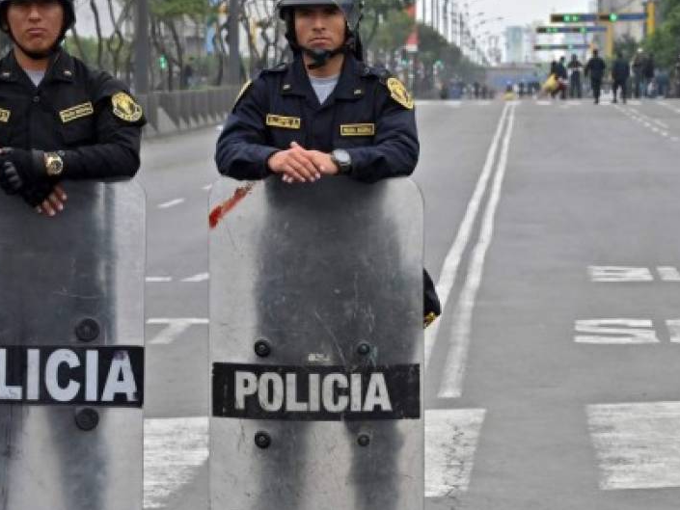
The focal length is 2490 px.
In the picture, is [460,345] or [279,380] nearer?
[279,380]

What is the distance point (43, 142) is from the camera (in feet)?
22.4

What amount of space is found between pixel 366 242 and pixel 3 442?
112 centimetres

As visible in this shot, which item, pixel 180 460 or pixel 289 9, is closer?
pixel 289 9

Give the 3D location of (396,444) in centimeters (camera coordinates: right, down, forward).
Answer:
(15, 51, 665)

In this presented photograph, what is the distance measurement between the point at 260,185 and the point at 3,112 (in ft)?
2.62

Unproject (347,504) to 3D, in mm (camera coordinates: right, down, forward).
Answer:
(21, 671, 6678)

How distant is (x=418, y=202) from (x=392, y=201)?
0.07 metres

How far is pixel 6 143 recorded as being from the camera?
22.5ft

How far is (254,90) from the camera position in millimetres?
6902

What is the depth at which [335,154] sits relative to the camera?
6.46 metres

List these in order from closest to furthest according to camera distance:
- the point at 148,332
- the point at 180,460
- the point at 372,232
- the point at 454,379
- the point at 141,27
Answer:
the point at 372,232, the point at 180,460, the point at 454,379, the point at 148,332, the point at 141,27

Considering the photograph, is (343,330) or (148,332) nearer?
(343,330)

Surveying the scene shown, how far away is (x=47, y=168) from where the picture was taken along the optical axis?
6.47m

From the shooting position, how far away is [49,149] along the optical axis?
6.77 meters

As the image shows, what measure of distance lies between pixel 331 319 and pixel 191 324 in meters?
10.5

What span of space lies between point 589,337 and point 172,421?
4.76 m

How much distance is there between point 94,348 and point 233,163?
0.61 metres

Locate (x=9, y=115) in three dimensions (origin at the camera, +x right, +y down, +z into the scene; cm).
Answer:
(-91, -39, 685)

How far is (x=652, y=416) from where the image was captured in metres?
12.2

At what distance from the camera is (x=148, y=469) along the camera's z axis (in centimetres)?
1054

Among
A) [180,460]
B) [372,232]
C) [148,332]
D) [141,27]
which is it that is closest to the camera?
[372,232]

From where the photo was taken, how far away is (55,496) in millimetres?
6684
